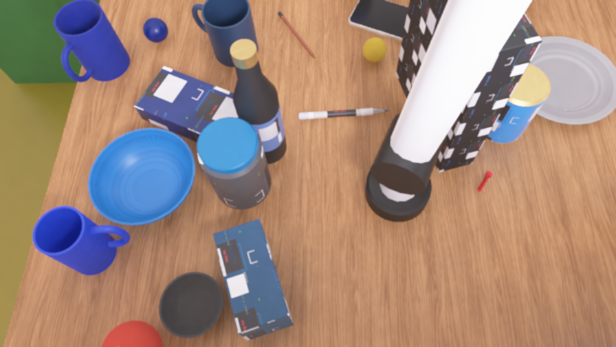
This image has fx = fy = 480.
So how far is the box near [183, 103] from the mug near [91, 44]?
Options: 17 centimetres | 24 centimetres | 9 centimetres | 12 centimetres
-> 17 centimetres
How far is the mug near [91, 44] from where the picture was taken?
Options: 126 centimetres | 44 centimetres | 75 centimetres
-> 75 centimetres
How far is the pencil near [296, 34] away from the bottle near [258, 100]?
Options: 75 centimetres | 47 centimetres | 122 centimetres | 29 centimetres
-> 29 centimetres
is point [244, 266] closer than 40 centimetres to the camera
Options: Yes | No
-> No
Distance of the bottle near [258, 100] from the lens?
Options: 102 centimetres | 173 centimetres | 60 centimetres | 35 centimetres
-> 60 centimetres
Can you tell how far the pencil near [296, 34] is from the camera?
Options: 55 centimetres | 84 centimetres
-> 84 centimetres
